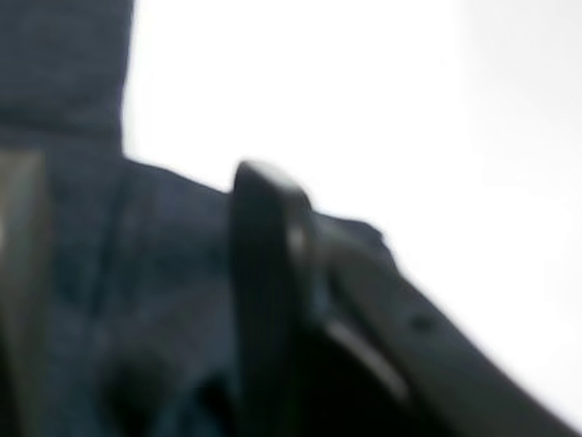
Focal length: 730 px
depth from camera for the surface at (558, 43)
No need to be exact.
24 cm
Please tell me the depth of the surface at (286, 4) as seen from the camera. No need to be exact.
20 cm
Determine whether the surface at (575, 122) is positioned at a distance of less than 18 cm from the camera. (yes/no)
no
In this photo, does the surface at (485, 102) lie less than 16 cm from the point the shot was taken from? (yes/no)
no
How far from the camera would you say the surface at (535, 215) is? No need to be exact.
21 cm
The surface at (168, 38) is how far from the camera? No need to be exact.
18 cm
